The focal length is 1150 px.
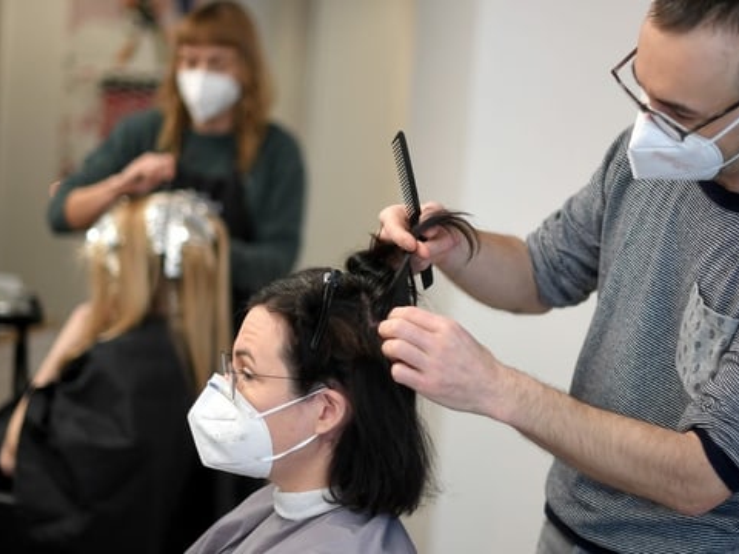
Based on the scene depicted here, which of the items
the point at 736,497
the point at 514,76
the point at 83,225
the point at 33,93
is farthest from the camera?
the point at 33,93

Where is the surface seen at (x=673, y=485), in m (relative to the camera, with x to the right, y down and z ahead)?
(0.33, 0.23, 1.24)

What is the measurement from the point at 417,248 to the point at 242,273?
1220 mm

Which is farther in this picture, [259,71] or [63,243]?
[63,243]

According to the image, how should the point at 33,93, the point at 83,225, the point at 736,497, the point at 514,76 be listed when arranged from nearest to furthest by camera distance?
the point at 736,497 → the point at 514,76 → the point at 83,225 → the point at 33,93

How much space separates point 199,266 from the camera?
2.51 meters

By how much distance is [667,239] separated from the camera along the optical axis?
1.43 metres

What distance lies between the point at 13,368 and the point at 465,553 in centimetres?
212

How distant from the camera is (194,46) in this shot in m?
2.80

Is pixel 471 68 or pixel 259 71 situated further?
pixel 259 71

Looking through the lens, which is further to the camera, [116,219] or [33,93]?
[33,93]

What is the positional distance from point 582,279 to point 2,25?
12.1 ft

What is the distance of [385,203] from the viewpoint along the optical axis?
15.3ft

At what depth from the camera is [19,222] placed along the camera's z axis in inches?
189

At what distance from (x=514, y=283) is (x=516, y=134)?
0.76 meters

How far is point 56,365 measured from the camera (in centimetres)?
262

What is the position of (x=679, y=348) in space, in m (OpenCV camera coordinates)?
(0.38, 0.09, 1.40)

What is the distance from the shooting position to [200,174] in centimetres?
279

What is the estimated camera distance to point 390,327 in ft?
4.02

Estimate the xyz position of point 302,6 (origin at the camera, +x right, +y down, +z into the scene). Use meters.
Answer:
(-0.29, -1.15, 4.91)

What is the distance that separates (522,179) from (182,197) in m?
0.76

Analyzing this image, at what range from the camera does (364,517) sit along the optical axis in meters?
1.56

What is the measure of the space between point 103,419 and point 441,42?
1080 millimetres
